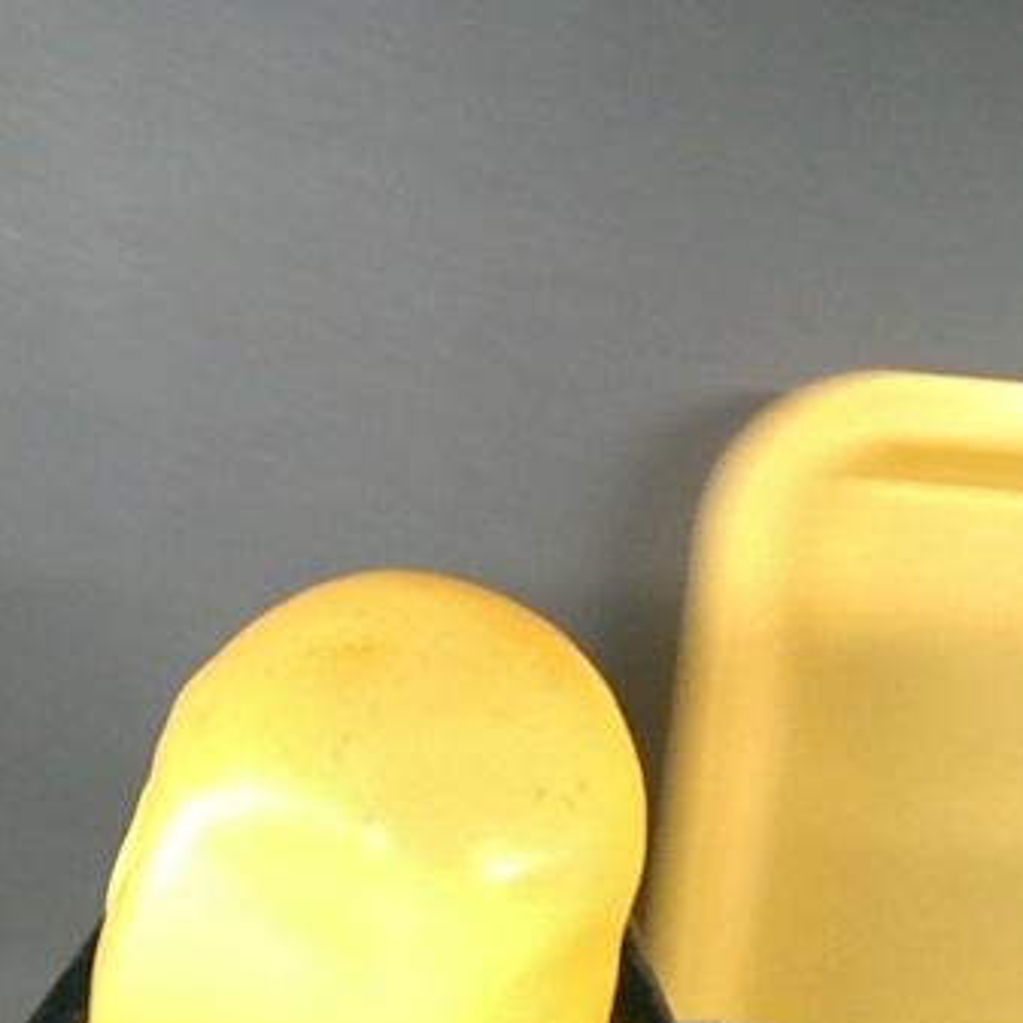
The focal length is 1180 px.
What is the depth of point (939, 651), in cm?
26.8
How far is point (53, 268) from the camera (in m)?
0.267
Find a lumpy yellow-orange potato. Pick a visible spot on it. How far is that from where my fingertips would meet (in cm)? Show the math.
Where the fingertips would meet: pixel (369, 1016), depth ≈ 16.4 cm
Lumpy yellow-orange potato: pixel (368, 936), depth ≈ 11.5 cm
Ahead = object depth - fingertip depth = 11.5 - 16.4 = -4.9 cm
Right of the fingertips ≈ 0.3 cm
Down from the fingertips ≈ -2.7 cm
Total distance = √(ahead² + right² + down²) = √((-4.9)² + 0.3² + (-2.7)²) = 5.6 cm
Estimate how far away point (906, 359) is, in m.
0.264
